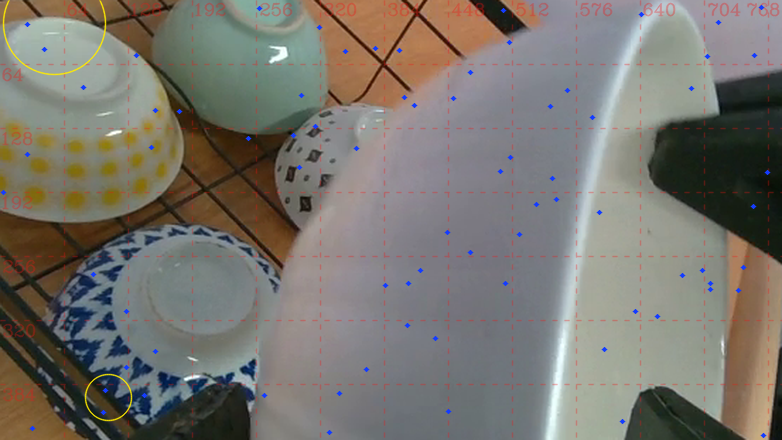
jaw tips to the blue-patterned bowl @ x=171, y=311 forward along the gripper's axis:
4.5 inches
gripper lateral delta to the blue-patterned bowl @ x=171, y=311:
left 4.4 inches
